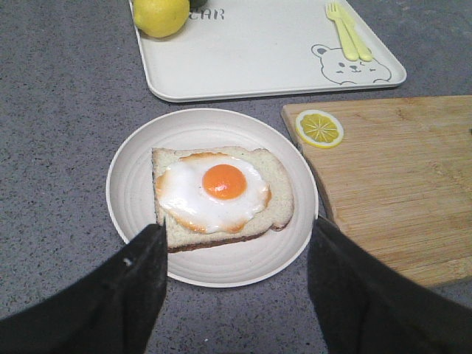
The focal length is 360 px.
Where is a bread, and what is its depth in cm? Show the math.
Location: (274, 217)
Edges: (154, 200), (292, 191)
Apparent size = sqrt((292 - 154)^2 + (200 - 191)^2) = 138 px
True size: about 13.3 cm
Depth = focal length * true size / apparent size = 360 * 13.3 / 138 = 34.7 cm
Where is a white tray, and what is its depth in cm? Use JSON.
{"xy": [241, 48], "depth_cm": 52.3}
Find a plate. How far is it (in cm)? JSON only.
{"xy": [243, 263], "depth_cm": 32.0}
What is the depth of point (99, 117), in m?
0.401
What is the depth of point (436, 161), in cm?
42.6
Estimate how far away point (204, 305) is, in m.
0.297
